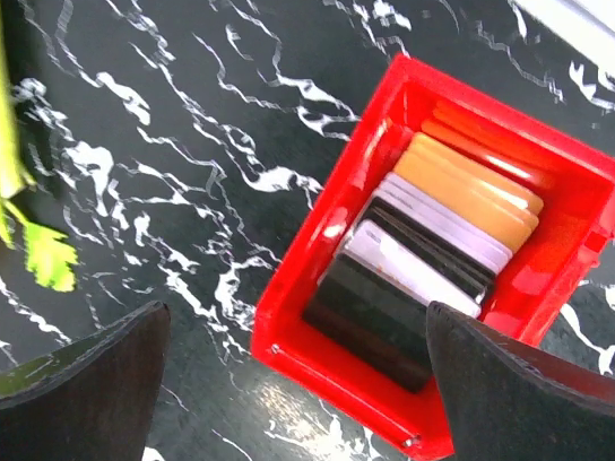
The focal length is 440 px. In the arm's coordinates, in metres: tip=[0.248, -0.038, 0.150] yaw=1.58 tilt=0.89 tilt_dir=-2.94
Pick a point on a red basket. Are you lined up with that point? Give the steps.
Red basket: at (587, 189)
Going straight down, the gripper lands at: (350, 290)
Offset right in the picture ≈ 0.117 m
Offset up in the picture ≈ 0.051 m
Picture right, in the arm's axes = (cos(yaw), sin(yaw)) = (cos(1.58), sin(1.58)) = (-0.009, 1.000)
Picture up, in the arm's axes = (-sin(yaw), cos(yaw)) = (-1.000, -0.009)
Move = offset right * picture right + offset up * picture up = 0.117 * (-0.009, 1.000) + 0.051 * (-1.000, -0.009) = (-0.052, 0.117) m
Target = tip + move = (0.248, -0.038) + (-0.052, 0.117) = (0.196, 0.079) m
Distance to move = sqrt((-0.052)^2 + 0.117^2) = 0.128 m
Lined up (within 0.02 m)? 0.128 >= 0.02, so no
